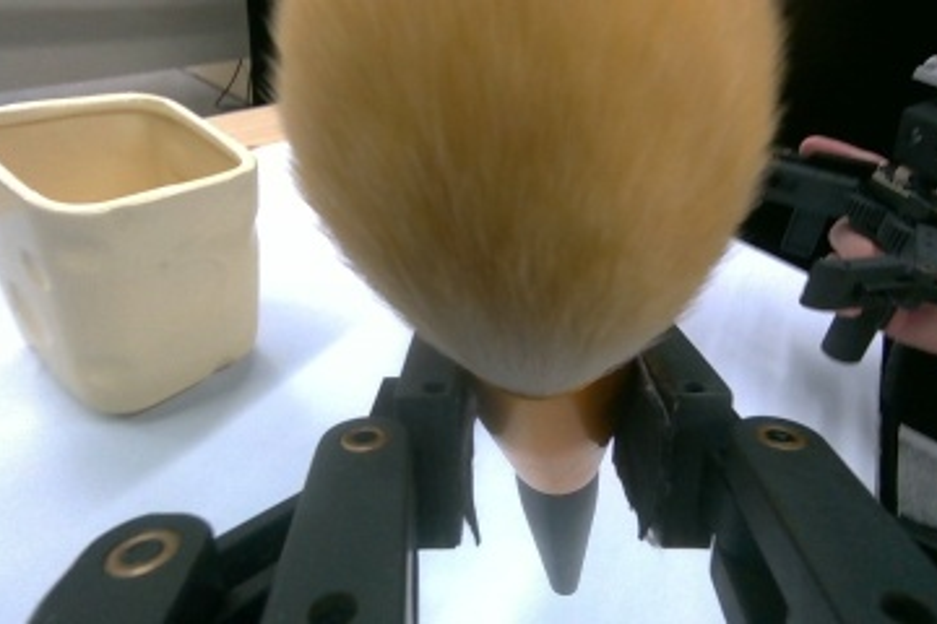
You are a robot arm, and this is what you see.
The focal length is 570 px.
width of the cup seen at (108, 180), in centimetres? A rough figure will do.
11 cm
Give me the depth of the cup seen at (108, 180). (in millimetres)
253 mm
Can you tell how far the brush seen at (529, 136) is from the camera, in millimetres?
46 mm
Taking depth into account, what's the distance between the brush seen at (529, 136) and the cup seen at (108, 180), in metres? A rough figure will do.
0.27 m
